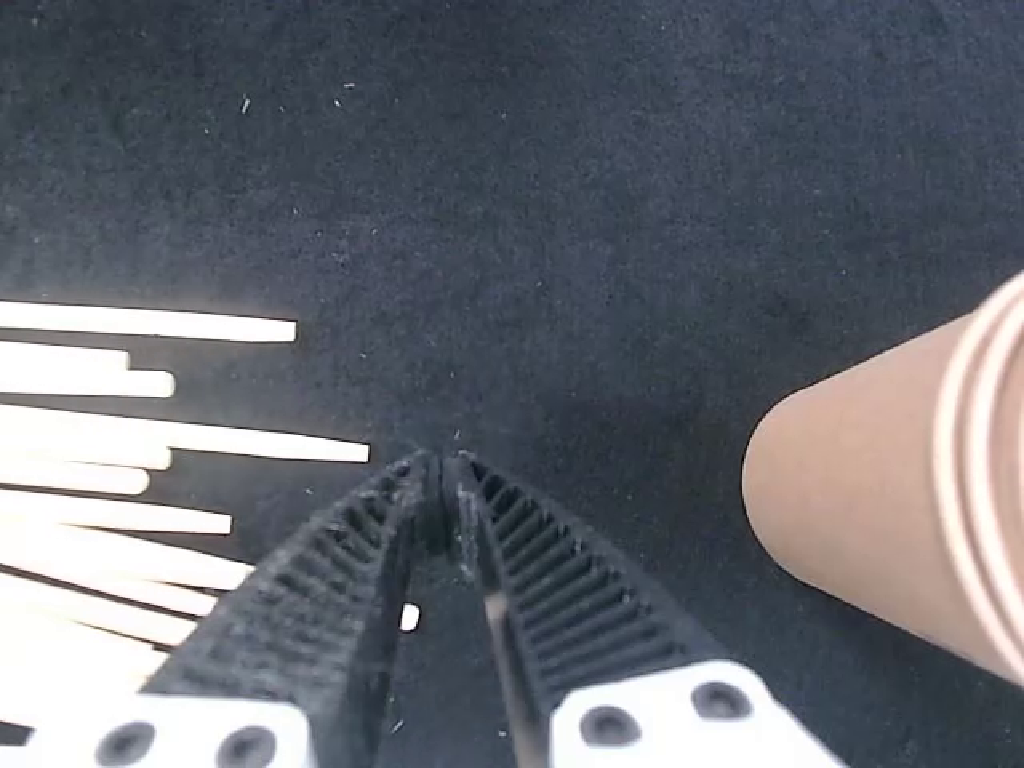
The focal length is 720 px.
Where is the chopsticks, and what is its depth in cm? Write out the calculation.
Location: (96, 386)
Endpoints: (85, 395), (89, 347)
Span in the image = √((89 - 85)² + (395 - 347)²) = 48 px
True span ≈ 1.1 cm
Depth = focal length · true span / span in the image = 720 · 1.1 / 48 = 16.5 cm
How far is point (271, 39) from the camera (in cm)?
18.4
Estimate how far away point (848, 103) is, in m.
0.191
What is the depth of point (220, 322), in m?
0.172
